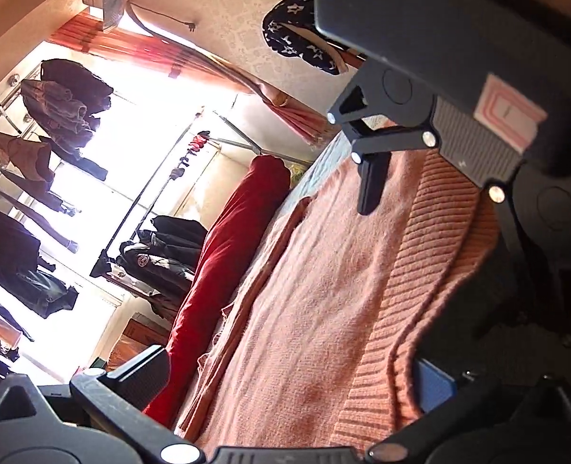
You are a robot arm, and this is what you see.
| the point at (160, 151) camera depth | 3.0 m |
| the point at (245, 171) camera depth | 3.1 m |
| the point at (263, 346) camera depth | 0.3 m |
